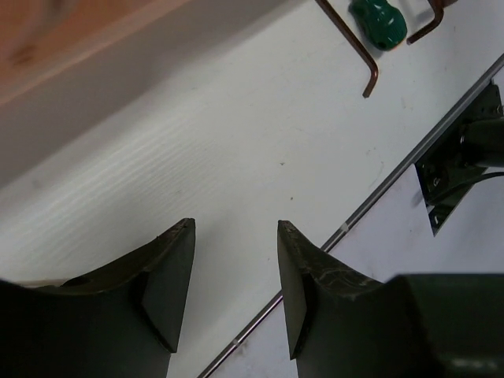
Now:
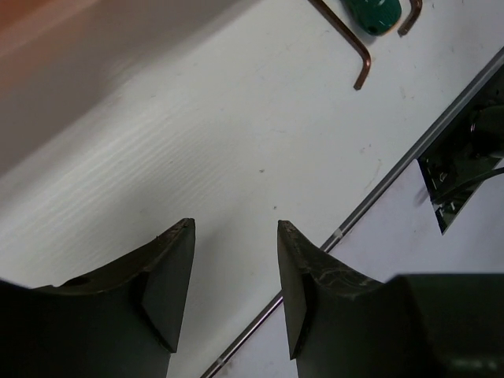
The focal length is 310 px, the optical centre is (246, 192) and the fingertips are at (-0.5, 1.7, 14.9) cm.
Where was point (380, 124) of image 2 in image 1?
[384, 129]
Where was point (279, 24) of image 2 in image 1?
[303, 35]
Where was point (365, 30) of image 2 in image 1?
[374, 45]
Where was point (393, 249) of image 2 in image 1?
[391, 247]
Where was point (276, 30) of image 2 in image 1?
[300, 39]
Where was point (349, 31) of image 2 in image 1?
[361, 45]
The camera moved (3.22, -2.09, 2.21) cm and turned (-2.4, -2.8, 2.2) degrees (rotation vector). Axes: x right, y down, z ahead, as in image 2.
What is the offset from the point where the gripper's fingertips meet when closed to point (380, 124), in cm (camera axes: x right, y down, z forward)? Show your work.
Same point in image 1: (384, 129)
Lens distortion: small
Without the rotation = (384, 129) rotated by (2.4, 2.8, -2.2) degrees = (401, 108)
Shift in x = 401 − 380 = 21 px
Pixels from centre = 401 − 246 = 155 px
Depth = (focal length × move right − pixels from centre × move ahead) / shift = (310 × 3.22 − 155 × 2.21) / 21 = (998.2 − 342.55) / 21 = 655.65 / 21 = 31.2 cm
Right of the camera ≈ 13.7 cm
Down from the camera ≈ -6.9 cm
From the fingertips = (right, down, depth) − fingertips = (13.7, -6.9, 31.2) − (-0.5, 1.7, 14.9) = (14.2, -8.6, 16.3) cm
Would the fingertips close on that exact spot? no
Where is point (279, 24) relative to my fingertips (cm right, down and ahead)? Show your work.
Same point in image 1: (303, 35)
Lens distortion: small
Without the rotation = (303, 35) rotated by (2.4, 2.8, -2.2) degrees = (314, 14)
Shift in x = 314 − 279 = 35 px
Pixels from centre = 314 − 246 = 68 px
Depth = (focal length × move right − pixels from centre × move ahead) / shift = (310 × 3.22 − 68 × 2.21) / 35 = (998.2 − 150.28) / 35 = 847.92 / 35 = 24.2 cm
Right of the camera ≈ 2.7 cm
Down from the camera ≈ -13.2 cm
From the fingertips = (right, down, depth) − fingertips = (2.7, -13.2, 24.2) − (-0.5, 1.7, 14.9) = (3.2, -14.9, 9.3) cm
Would the fingertips close on that exact spot? no
